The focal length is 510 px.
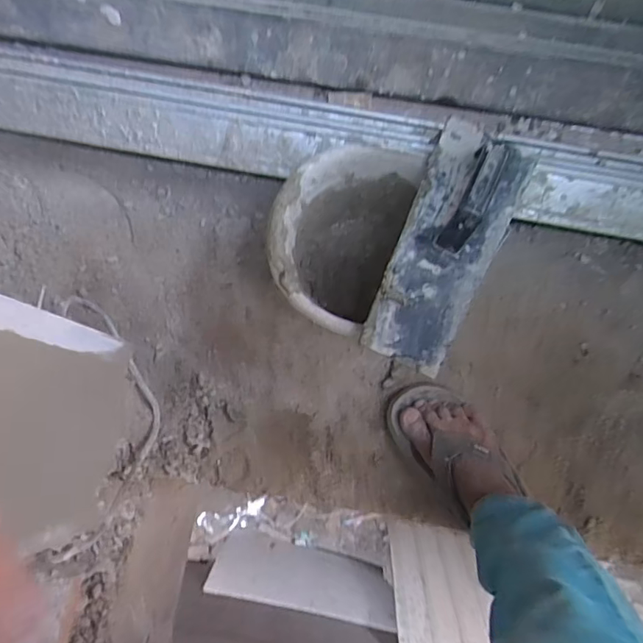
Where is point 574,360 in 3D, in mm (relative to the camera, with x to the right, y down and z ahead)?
(345, 53, 694)

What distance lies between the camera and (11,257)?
746 mm

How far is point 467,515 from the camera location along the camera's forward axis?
1.982ft

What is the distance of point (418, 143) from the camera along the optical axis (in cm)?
65.1

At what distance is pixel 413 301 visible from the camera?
1.817 feet

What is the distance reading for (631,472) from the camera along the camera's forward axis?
66.1cm

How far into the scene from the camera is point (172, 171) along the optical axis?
77.4 cm

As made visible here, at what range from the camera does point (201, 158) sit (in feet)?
2.300

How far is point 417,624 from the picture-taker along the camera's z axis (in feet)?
8.106

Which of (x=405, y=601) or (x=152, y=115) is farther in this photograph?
(x=405, y=601)

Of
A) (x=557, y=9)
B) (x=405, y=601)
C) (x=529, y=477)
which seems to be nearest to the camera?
(x=529, y=477)

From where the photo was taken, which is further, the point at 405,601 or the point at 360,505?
the point at 405,601

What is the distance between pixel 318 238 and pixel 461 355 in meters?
0.257

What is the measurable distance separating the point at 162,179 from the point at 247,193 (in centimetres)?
13.4

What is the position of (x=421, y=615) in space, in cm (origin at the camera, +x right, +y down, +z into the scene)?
(48.8, 142.9, 247.3)

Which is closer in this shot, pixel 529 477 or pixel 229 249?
pixel 529 477

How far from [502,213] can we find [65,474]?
53.0 cm

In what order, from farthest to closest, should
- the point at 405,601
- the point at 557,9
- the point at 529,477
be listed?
the point at 405,601 > the point at 557,9 > the point at 529,477

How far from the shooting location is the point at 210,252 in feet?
2.463

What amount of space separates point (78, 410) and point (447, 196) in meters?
0.449

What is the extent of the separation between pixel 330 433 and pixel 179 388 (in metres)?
0.218

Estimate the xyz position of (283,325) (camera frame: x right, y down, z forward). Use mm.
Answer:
(-54, 6, 725)

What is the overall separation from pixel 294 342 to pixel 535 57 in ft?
1.622
